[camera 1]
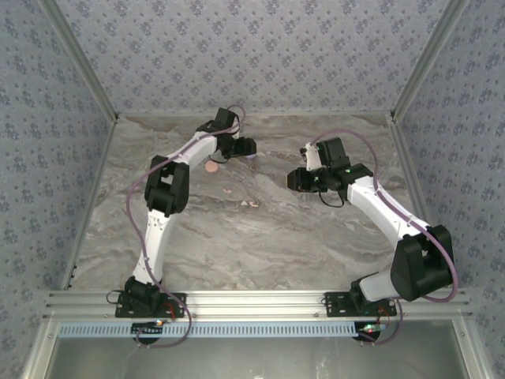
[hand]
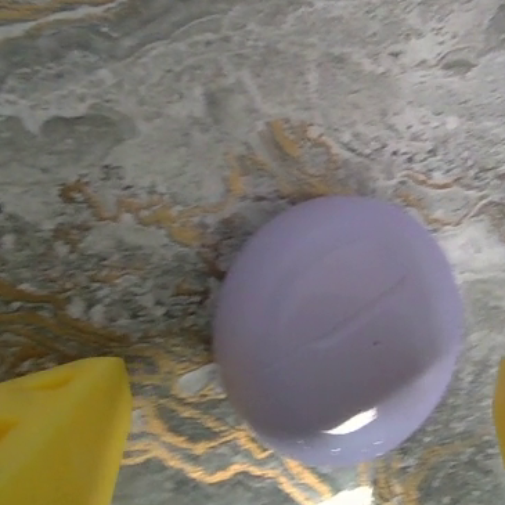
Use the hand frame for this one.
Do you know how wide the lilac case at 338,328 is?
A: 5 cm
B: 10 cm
A

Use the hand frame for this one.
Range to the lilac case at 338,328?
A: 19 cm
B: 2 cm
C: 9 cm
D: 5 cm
C

